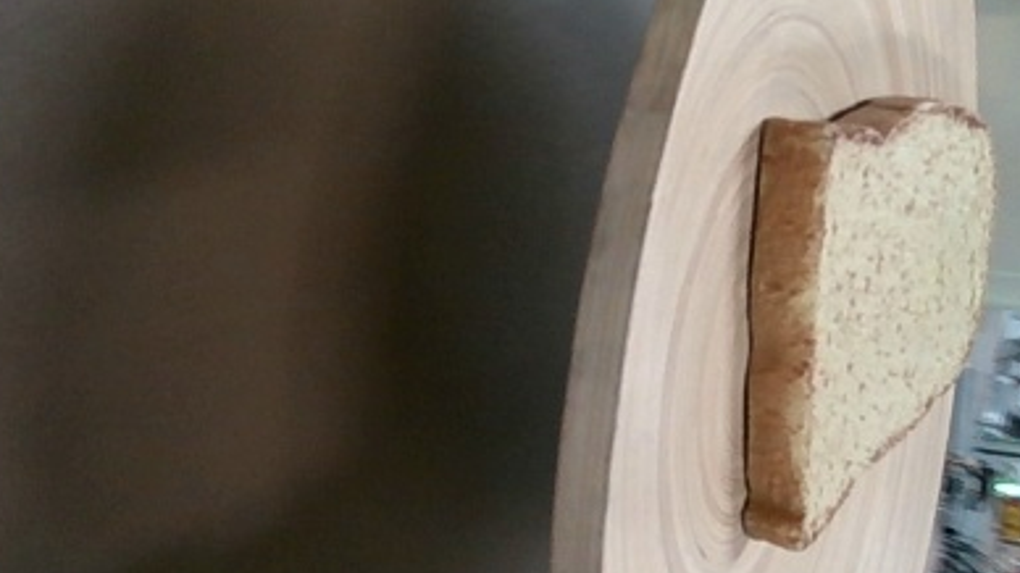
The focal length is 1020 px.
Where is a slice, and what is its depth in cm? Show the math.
Pixel: (868, 314)
Opposite edges: (847, 494), (882, 102)
Size in pixels = √((882 - 847)² + (494 - 102)²) = 394 px
Physical size ≈ 10.2 cm
Distance = focal length × physical size / size in pixels = 1020 × 10.2 / 394 = 26.4 cm
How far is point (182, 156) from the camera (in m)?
0.15
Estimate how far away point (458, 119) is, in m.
0.22
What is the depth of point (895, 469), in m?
0.34
